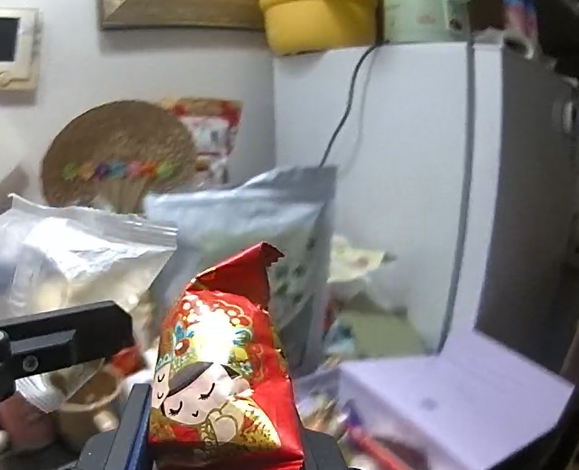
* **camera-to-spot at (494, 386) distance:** 55.1 cm
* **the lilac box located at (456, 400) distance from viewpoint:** 47.7 cm
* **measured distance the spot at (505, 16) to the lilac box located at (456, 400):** 68.4 cm
